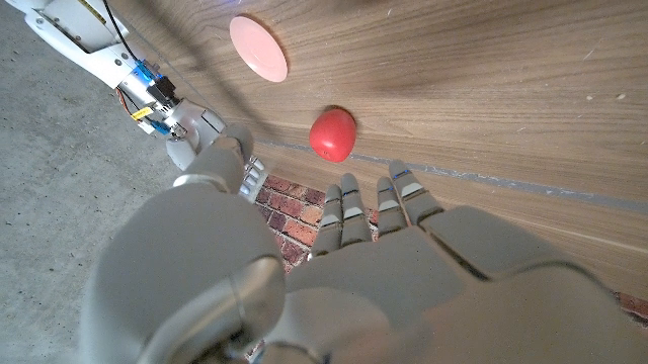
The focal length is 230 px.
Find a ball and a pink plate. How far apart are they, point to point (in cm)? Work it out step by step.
Ball: pixel (333, 133), depth ≈ 34.2 cm
Pink plate: pixel (258, 48), depth ≈ 33.6 cm
Difference in the image plane ≈ 16.2 cm
Depth difference = 34.2 - 33.6 = 0.6 cm
Straight-line distance = √(difference in the image plane² + depth difference²) = √(16.2² + 0.6²) = 16.2 cm
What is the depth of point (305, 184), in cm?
83.0
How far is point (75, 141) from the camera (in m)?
0.637
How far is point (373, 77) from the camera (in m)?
0.283
